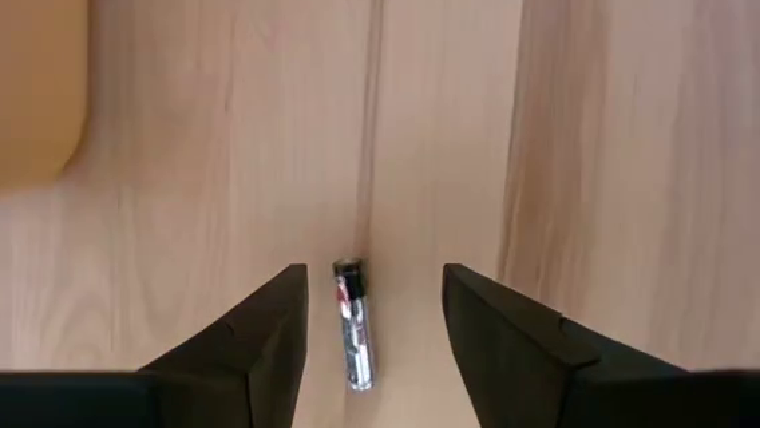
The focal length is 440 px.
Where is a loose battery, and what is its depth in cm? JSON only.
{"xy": [353, 327], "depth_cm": 15.0}
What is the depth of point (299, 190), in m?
0.150
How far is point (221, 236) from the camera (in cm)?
15.6
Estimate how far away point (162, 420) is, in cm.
3.9
